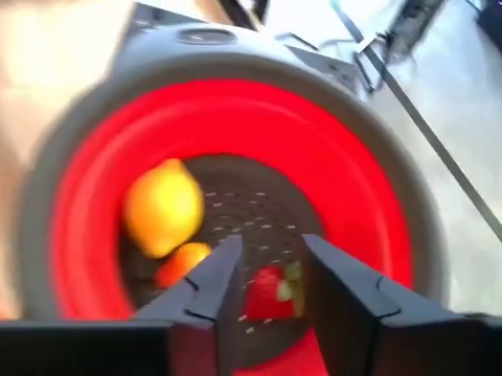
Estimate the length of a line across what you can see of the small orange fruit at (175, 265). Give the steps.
True size ≈ 3.4 cm
Opposite edges: (156, 282), (203, 243)
Size in the image = √((203 - 156)² + (282 - 243)²) = 61 px
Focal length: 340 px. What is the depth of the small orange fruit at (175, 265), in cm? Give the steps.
Depth = focal length · true size / size in the image = 340 · 3.4 / 61 = 19.0 cm
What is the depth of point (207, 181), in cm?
23.1
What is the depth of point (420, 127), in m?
1.724
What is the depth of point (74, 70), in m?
0.408
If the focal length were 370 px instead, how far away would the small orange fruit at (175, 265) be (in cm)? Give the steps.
Depth = focal length · true size / size in the image = 370 · 3.4 / 61 = 20.6 cm
